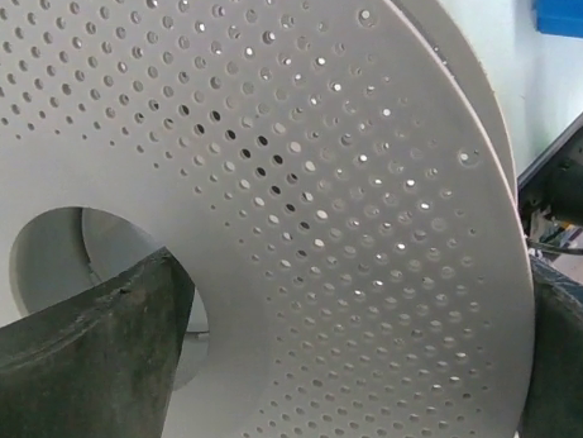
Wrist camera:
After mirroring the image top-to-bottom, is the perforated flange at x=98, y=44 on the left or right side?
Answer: left
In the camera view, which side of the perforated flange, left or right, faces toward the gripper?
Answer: right
